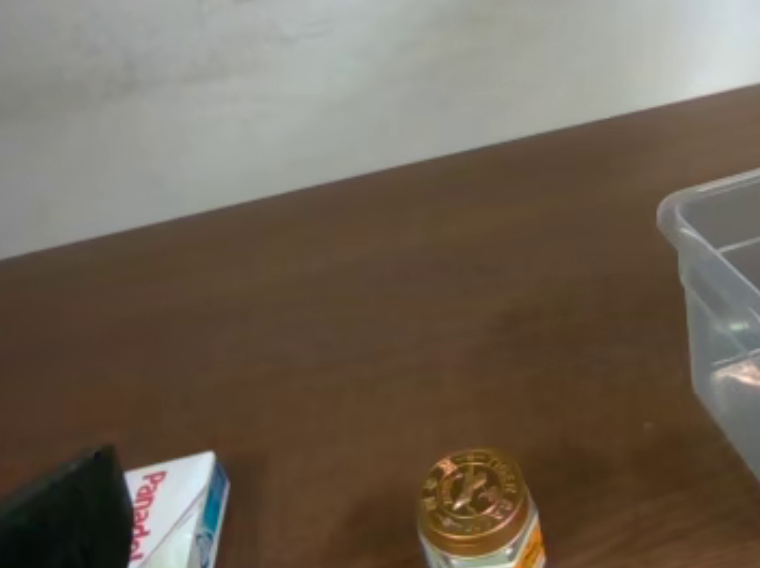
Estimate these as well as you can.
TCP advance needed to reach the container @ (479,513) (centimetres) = 10
